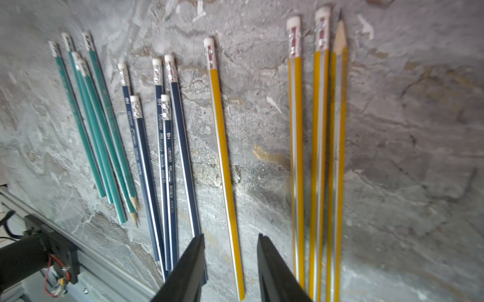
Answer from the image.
In the left-right direction, the yellow pencil @ 323,13 is displaced from the claw by five centimetres to the right.
The gripper's remaining advance to be level with the yellow pencil @ 323,13 is five centimetres.
